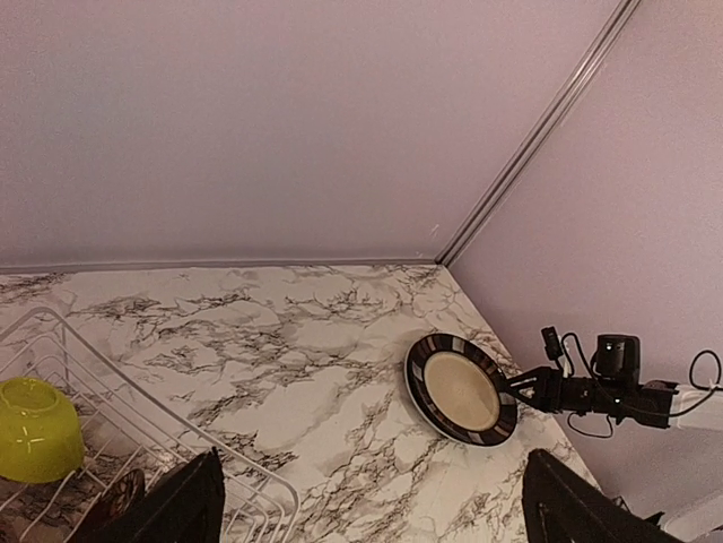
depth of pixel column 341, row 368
55.8 centimeters
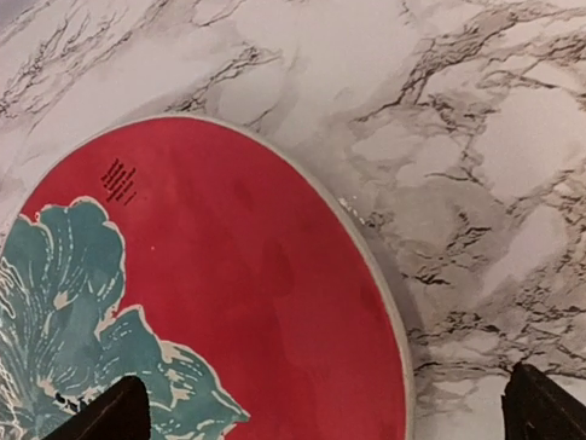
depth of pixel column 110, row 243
17.7 centimeters
